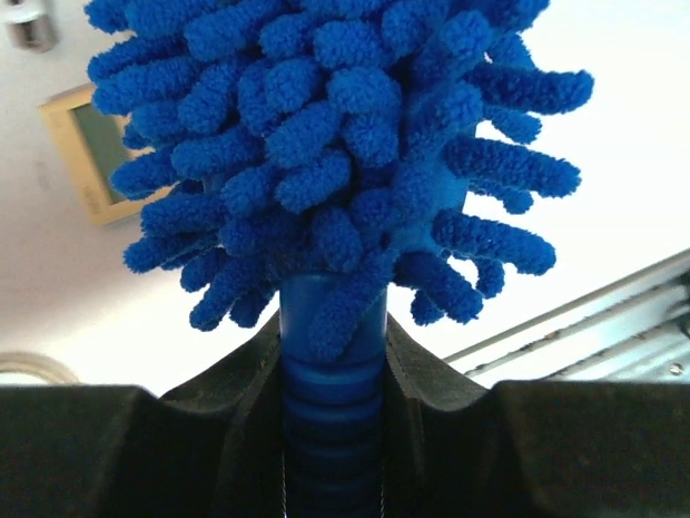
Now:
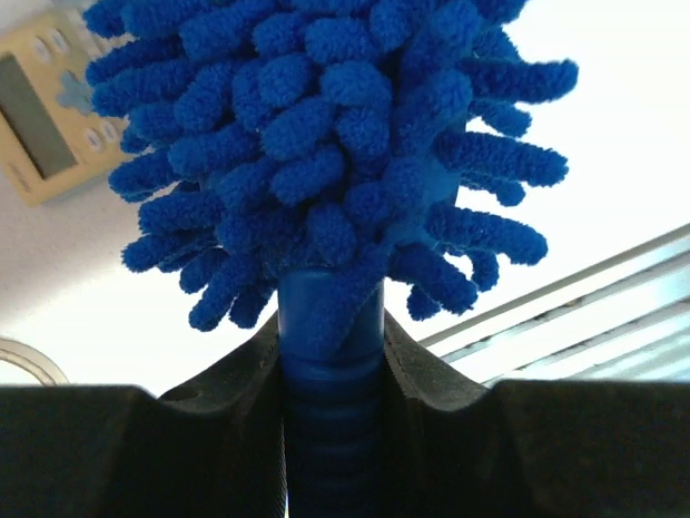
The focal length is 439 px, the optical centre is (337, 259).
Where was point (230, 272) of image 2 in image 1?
on the gripper
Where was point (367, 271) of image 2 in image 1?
moved
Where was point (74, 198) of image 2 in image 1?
[130, 224]
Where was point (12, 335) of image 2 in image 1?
[44, 352]
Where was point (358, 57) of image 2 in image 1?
moved
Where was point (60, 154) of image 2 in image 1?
hidden
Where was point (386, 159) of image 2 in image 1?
moved
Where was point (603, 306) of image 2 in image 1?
[575, 340]
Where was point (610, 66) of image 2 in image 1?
[571, 149]
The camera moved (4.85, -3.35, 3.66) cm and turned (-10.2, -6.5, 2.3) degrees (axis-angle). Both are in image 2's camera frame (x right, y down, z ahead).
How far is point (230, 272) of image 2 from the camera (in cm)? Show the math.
Match in image 1: it moves with the camera, so can't triangulate
Depth ≈ 9.4 cm
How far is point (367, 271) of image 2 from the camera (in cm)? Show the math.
Match in image 1: it moved, so can't triangulate
Depth ≈ 8.6 cm
